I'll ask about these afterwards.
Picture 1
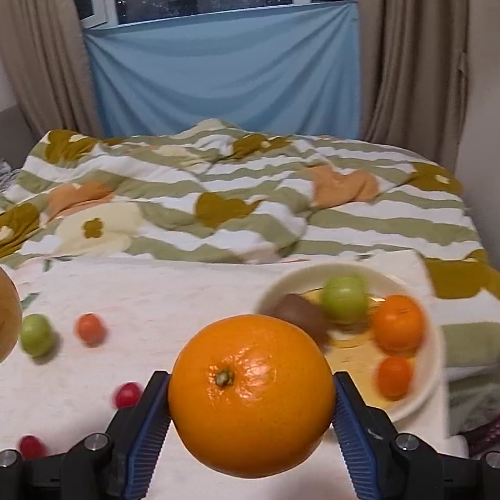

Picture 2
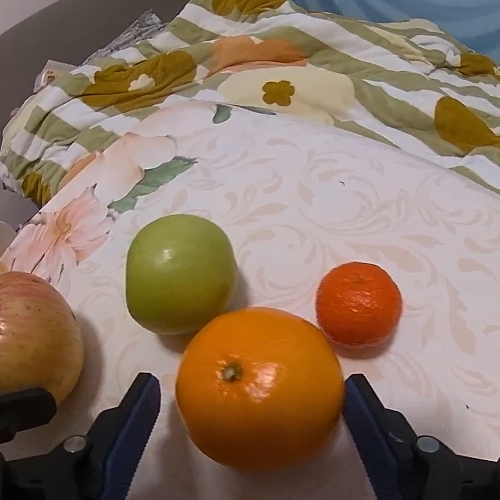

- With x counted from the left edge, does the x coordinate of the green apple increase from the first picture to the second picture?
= no
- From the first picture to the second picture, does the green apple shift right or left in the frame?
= left
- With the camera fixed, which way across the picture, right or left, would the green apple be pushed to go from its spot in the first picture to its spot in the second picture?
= left
